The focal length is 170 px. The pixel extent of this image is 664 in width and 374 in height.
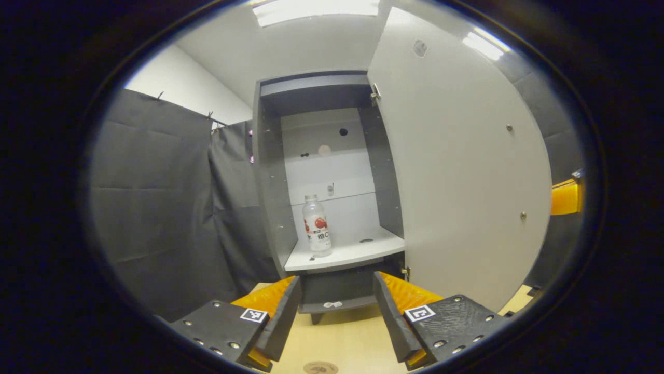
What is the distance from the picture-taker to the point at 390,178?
52.4 centimetres

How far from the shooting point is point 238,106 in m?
1.983

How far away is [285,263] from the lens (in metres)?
0.442

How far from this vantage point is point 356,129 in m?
0.726

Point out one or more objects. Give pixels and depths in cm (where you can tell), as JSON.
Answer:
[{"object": "white shelf", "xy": [353, 253], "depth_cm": 46.7}, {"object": "clear bottle", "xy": [317, 226]}, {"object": "round brown coaster", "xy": [320, 368]}, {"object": "grey cabinet", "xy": [270, 197], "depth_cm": 44.9}]

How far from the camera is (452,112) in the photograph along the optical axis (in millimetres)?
175

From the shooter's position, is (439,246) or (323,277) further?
(323,277)

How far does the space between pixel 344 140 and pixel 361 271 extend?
0.715 m

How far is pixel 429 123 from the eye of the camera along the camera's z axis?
24.4cm

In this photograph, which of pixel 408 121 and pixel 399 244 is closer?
pixel 408 121

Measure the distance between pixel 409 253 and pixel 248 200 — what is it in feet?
3.376

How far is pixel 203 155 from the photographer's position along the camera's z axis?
0.938 metres

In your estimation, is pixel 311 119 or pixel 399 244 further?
pixel 311 119

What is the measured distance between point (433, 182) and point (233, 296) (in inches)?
54.04

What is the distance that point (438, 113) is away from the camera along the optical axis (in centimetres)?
20.8

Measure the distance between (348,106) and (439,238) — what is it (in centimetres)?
68.9

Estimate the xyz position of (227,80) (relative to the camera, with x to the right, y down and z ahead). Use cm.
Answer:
(-151.3, -180.5, 154.9)

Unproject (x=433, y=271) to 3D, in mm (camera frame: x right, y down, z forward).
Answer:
(228, 209, 273)
